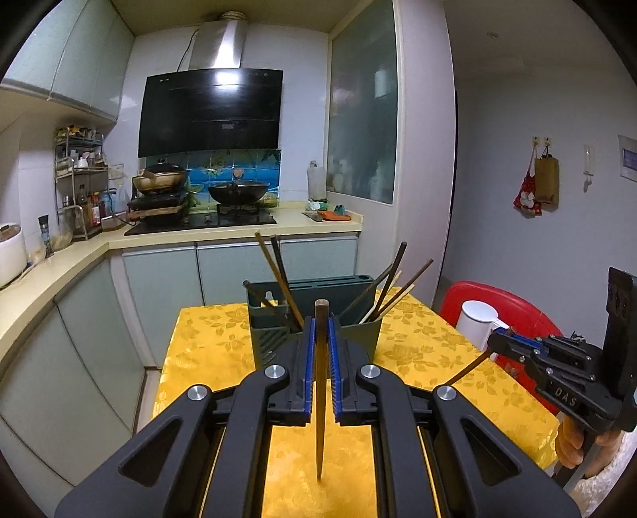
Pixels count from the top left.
- Can you tell me whether the point at (406, 409) or the yellow floral tablecloth @ (207, 351) is closer to the camera?
- the point at (406, 409)
- Report the depth value at the point at (291, 275). No need to be exact.
- 45 in
- Give me the depth of the point at (212, 164). No need to be exact.
- 52 in
